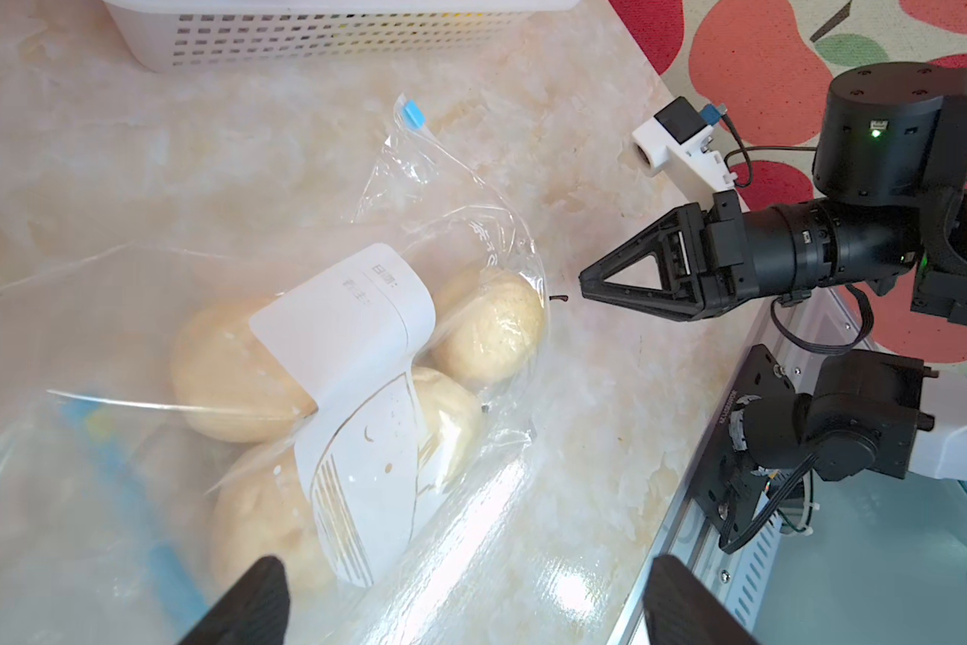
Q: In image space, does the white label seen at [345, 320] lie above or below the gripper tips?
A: above
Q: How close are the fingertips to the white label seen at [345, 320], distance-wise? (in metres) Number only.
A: 0.125
